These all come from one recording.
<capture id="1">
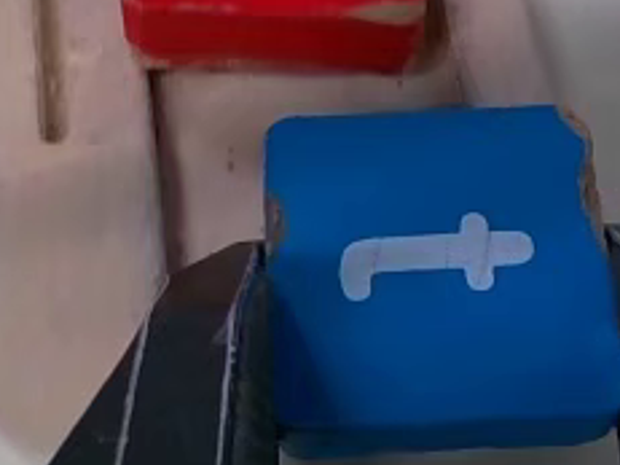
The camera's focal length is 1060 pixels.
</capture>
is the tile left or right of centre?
right

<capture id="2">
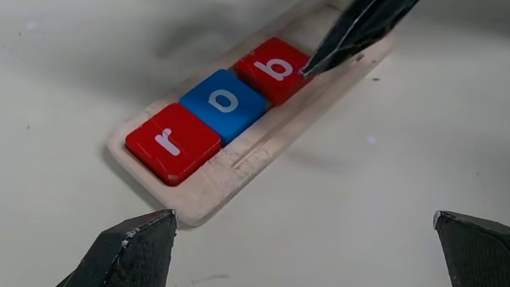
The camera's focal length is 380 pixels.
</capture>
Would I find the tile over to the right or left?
left

